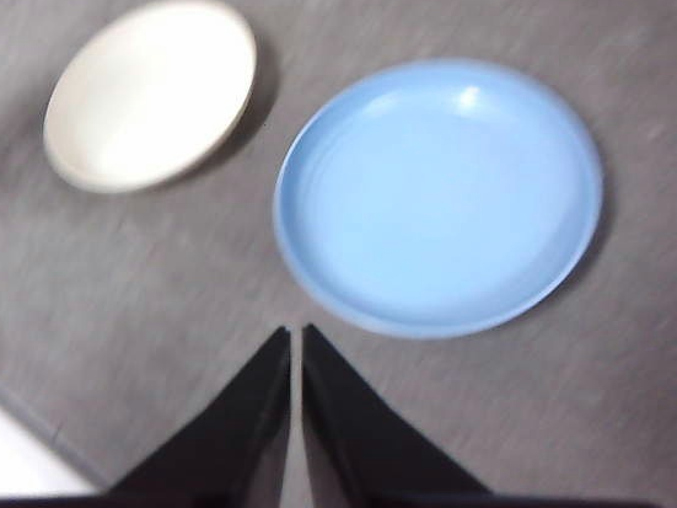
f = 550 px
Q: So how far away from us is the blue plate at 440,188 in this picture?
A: 37.3 centimetres
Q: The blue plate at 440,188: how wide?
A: 20.0 centimetres
